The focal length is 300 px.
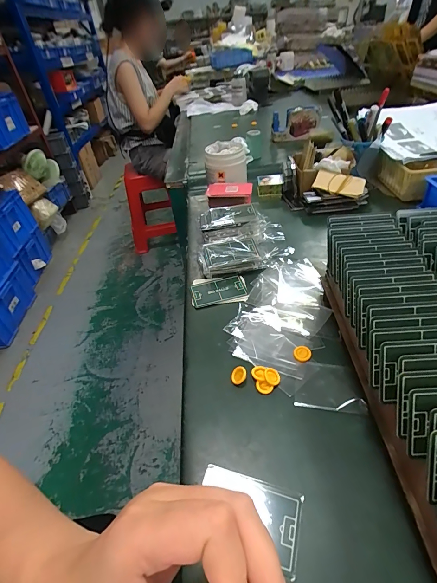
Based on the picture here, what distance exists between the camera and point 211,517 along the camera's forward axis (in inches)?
4.96

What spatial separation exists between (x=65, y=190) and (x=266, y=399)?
250.6cm

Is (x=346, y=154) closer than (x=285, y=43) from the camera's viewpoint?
Yes

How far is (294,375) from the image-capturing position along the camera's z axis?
0.353 meters

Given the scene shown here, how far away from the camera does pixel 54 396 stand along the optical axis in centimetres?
122.2

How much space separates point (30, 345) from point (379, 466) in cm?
158.4

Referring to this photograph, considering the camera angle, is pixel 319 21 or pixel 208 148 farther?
pixel 319 21

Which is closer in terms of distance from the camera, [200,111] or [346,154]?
[346,154]

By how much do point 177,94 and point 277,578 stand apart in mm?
1893

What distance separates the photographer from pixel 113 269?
1860 mm

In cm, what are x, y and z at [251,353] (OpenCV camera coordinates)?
(4.1, 7.7, 38.0)

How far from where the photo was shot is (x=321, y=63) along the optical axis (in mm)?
1968

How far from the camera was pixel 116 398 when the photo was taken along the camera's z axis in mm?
1189

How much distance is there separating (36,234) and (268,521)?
2.099 meters

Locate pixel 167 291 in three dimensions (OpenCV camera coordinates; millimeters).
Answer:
(-285, 1, 1676)

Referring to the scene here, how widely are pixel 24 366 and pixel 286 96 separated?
5.740ft

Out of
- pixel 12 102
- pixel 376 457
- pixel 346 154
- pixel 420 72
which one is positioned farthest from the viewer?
pixel 12 102

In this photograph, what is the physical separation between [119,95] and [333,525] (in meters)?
1.762

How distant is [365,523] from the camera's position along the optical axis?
25.0 centimetres

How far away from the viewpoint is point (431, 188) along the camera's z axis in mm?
558

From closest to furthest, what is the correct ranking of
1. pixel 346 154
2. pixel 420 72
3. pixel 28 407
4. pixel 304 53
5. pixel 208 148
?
1. pixel 346 154
2. pixel 208 148
3. pixel 420 72
4. pixel 28 407
5. pixel 304 53

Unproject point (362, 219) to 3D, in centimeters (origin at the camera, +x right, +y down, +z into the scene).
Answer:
(18.3, -9.2, 38.6)

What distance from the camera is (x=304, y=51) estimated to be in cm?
204.5
